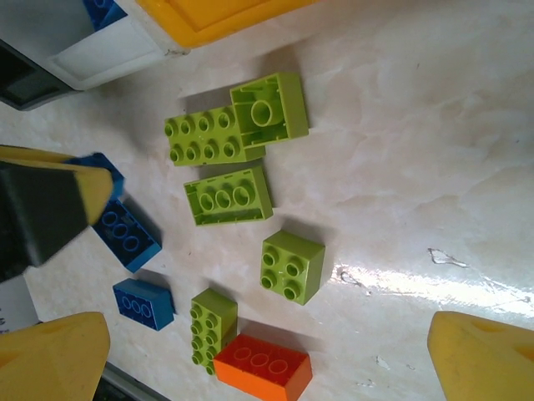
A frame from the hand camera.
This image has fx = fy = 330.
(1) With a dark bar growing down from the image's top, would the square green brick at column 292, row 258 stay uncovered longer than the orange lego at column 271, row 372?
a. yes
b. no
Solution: b.
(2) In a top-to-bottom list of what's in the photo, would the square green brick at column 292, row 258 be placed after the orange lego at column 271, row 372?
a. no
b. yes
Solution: a.
